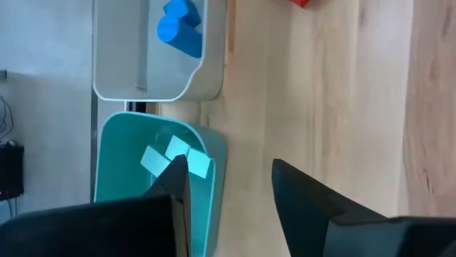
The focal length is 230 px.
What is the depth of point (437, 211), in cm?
20.1
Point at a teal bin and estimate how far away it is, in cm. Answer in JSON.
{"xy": [135, 130], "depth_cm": 29.7}
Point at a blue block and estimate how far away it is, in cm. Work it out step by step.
Position in the image: (176, 33)
Opposite edges: (175, 48), (187, 25)
Apparent span = sqrt((187 - 175)^2 + (48 - 25)^2) = 26 px
Physical span ≈ 2.8 cm
Depth = focal length * physical span / apparent span = 230 * 2.8 / 26 = 24.8 cm
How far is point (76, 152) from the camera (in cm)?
175.5
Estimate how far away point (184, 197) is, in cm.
6.5
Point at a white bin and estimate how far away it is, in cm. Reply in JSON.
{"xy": [144, 72], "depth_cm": 33.0}
